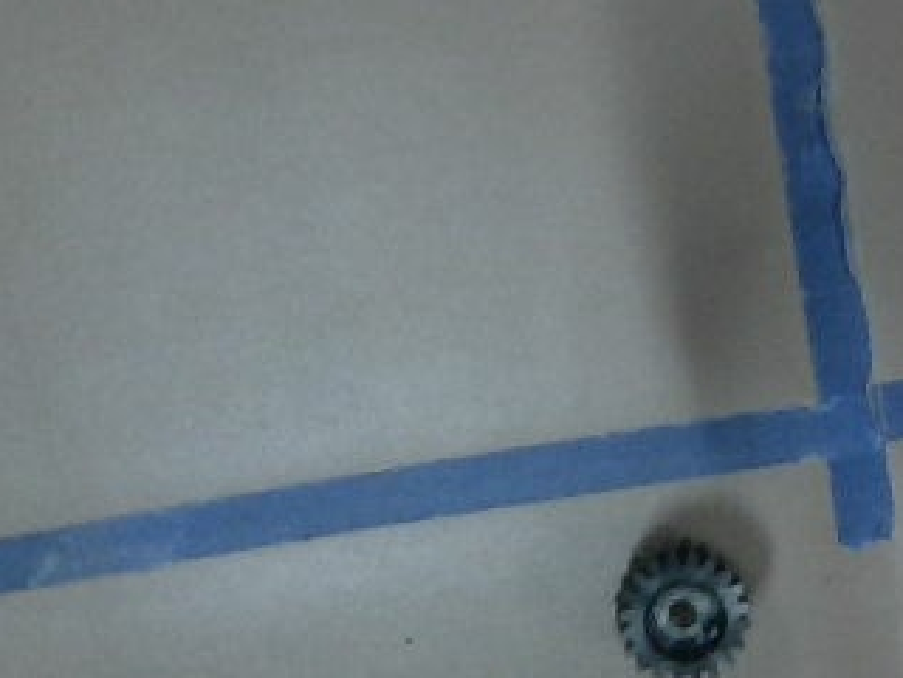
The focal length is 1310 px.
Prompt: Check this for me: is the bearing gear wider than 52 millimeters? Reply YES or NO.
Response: NO

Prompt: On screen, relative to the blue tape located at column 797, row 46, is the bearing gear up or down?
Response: down

